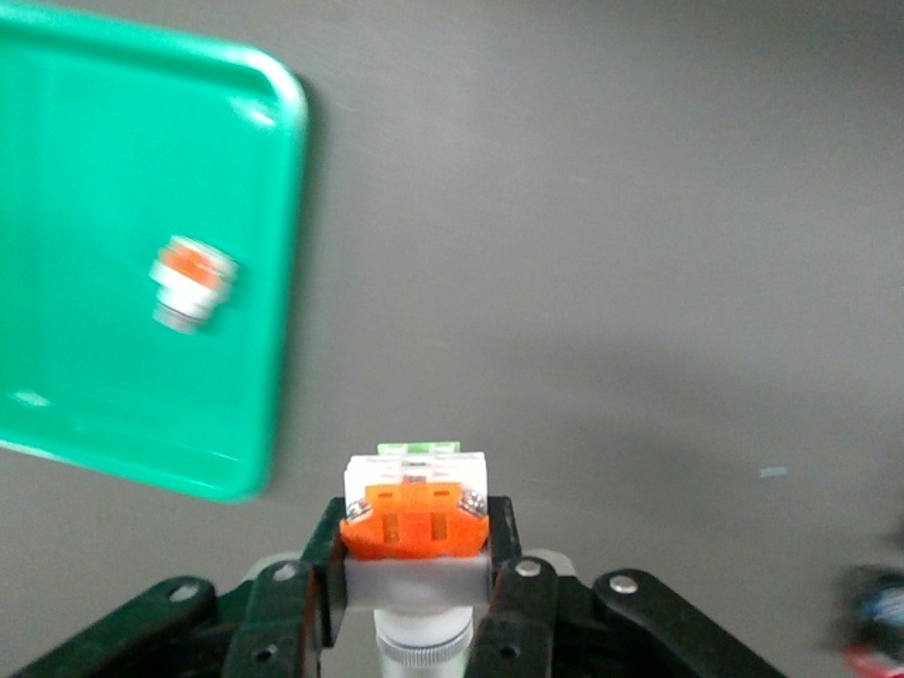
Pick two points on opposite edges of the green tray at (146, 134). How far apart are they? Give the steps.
Actual size ~ 33.1 cm
Edge pixels: (111, 473), (157, 30)
Apparent size = sqrt((157 - 111)**2 + (473 - 30)**2) = 445 px
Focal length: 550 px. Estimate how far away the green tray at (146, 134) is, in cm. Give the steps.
Depth = focal length * actual size / apparent size = 550 * 33.1 / 445 = 40.9 cm
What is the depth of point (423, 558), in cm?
13.7
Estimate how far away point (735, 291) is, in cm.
36.8
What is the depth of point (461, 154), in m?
0.37
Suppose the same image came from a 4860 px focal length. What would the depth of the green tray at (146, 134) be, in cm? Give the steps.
Depth = focal length * actual size / apparent size = 4860 * 33.1 / 445 = 361.5 cm
